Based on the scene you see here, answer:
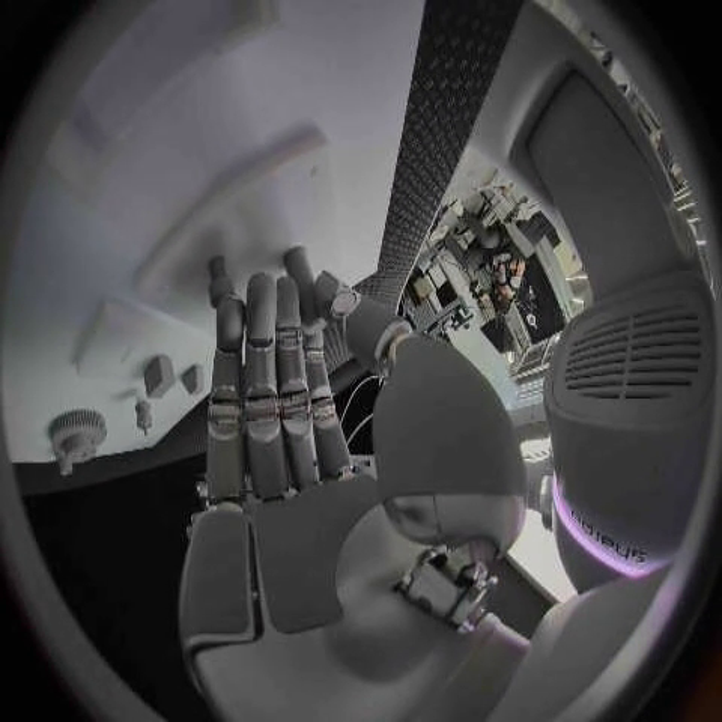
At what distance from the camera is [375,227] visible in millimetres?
158

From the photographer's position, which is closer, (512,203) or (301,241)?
(301,241)

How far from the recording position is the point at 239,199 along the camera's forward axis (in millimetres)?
70

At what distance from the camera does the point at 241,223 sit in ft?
0.263

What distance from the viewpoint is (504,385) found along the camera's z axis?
294.0cm

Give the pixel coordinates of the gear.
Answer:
[66, 433]

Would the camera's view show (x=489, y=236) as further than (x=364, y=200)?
Yes

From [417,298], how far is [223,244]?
1436 millimetres

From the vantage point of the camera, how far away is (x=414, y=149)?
108 mm

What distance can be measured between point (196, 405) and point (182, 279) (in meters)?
0.197

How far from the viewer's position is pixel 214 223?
0.229ft

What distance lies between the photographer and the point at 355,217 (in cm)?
13.2

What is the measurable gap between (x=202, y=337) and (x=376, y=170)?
0.154 meters

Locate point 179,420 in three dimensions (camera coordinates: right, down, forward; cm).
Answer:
(-23.7, 6.5, 20.5)

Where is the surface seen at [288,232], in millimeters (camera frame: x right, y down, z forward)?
(-40, -60, 105)

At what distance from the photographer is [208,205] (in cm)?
6.2

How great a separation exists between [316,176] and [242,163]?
0.127 ft

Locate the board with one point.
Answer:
[181,197]
